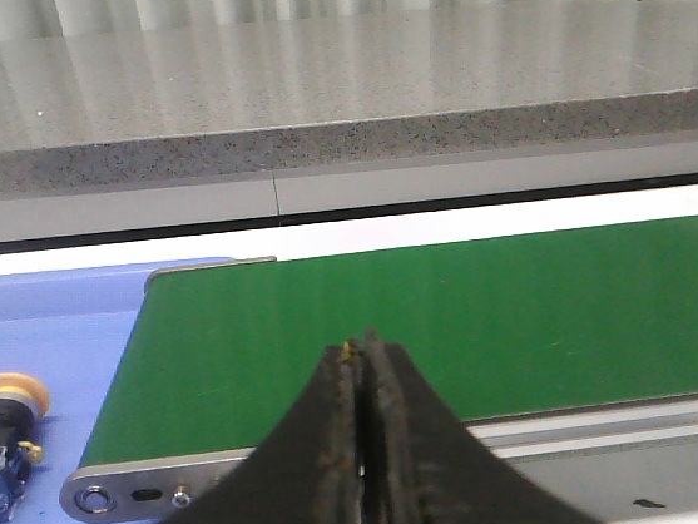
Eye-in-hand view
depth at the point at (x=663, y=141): 52.9 centimetres.
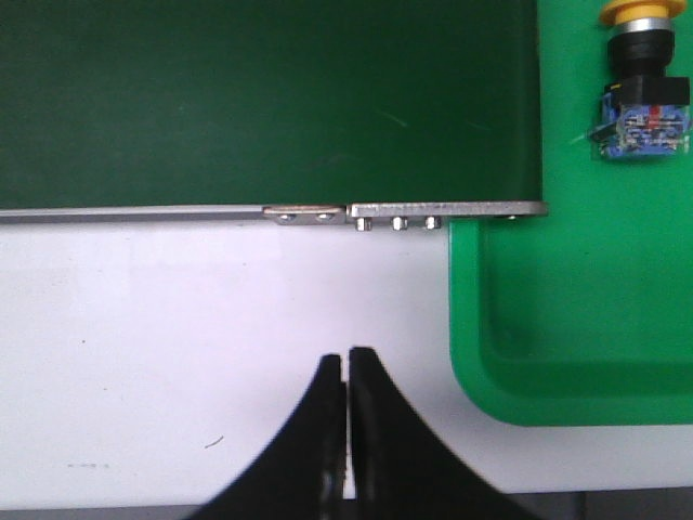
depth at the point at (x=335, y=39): 21.6 centimetres.
